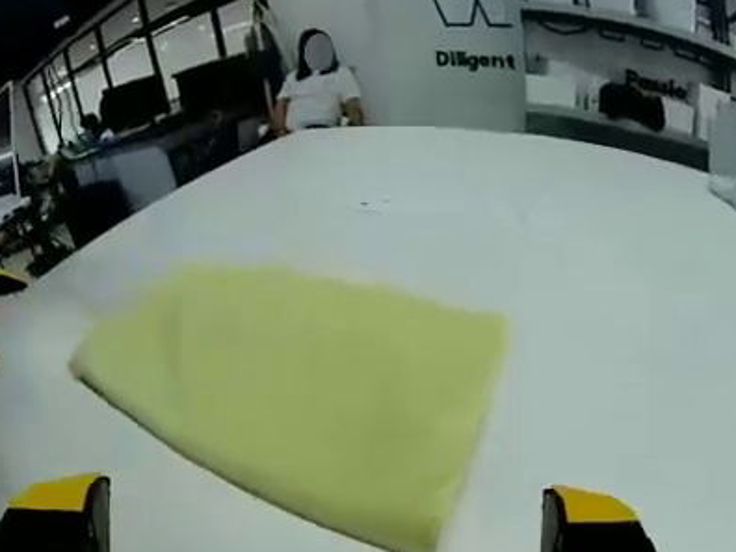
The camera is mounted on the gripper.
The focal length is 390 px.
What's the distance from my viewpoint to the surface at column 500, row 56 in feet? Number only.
7.1
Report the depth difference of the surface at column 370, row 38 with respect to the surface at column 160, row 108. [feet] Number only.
-1.2
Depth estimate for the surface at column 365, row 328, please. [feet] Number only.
1.1
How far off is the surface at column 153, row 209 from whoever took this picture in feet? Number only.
2.3
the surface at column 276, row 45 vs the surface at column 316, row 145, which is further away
surface at column 276, row 45
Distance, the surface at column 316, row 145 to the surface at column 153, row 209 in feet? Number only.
1.4
